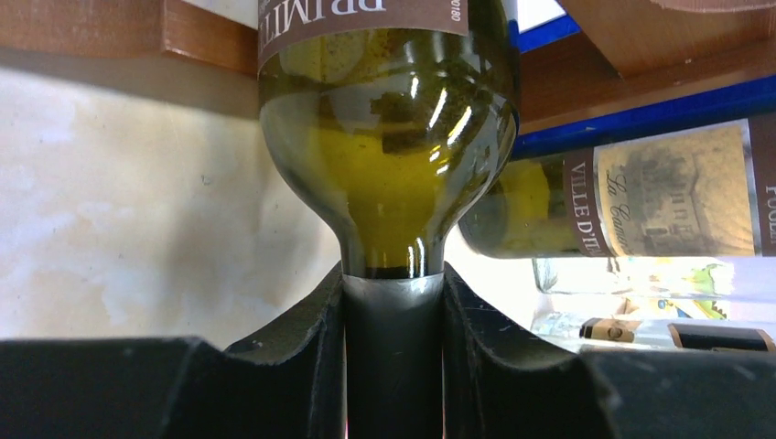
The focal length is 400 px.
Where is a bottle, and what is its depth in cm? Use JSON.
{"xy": [669, 194], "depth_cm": 17.6}
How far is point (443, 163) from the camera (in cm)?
9.4
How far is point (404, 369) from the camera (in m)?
0.10
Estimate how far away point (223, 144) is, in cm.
15.0
